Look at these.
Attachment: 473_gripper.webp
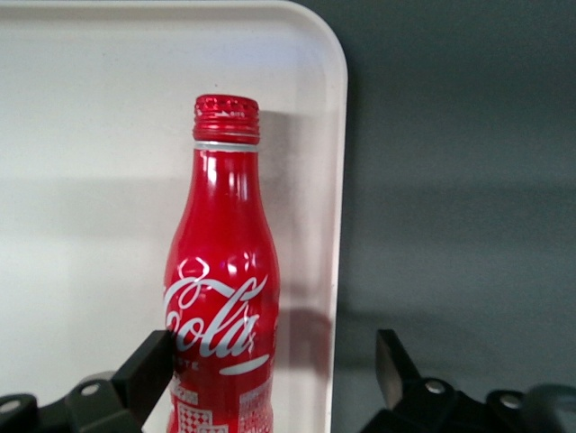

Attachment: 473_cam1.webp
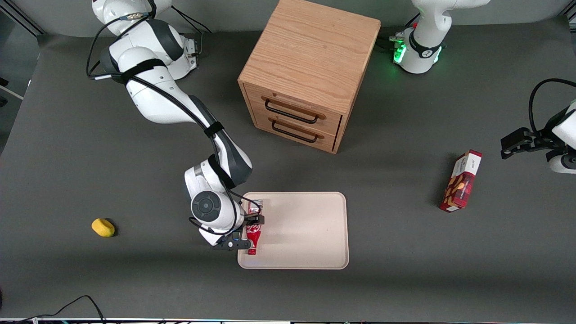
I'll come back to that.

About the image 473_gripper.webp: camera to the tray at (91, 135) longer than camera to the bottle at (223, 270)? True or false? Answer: true
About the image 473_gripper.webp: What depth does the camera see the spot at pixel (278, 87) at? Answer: Roughly 0.175 m from the viewpoint.
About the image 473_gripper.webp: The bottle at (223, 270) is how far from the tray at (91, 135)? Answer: Best guess: 0.116 m.
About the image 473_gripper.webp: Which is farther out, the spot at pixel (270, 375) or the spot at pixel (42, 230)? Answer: The spot at pixel (42, 230), it's more distant.
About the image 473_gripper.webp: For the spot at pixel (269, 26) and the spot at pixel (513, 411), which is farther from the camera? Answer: Probably the spot at pixel (269, 26).
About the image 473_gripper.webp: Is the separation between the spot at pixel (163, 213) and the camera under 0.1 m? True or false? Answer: false
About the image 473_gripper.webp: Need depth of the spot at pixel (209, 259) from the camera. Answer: I'd say 0.132 m.
